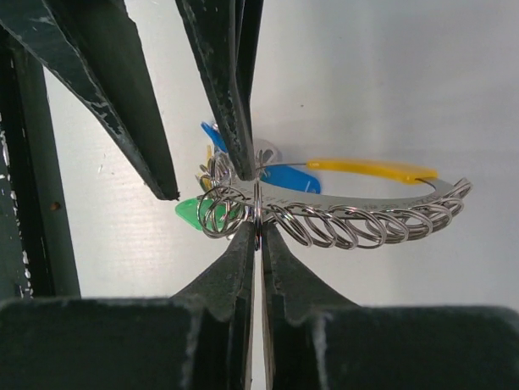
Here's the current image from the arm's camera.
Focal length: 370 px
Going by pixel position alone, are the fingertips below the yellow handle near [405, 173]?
Yes.
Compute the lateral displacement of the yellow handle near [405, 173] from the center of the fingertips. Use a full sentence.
Measured sideways from the fingers, the position of the yellow handle near [405, 173] is 0.111 meters right.
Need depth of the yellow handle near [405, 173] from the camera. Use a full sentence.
Measured from the camera, the yellow handle near [405, 173] is 0.277 meters away.
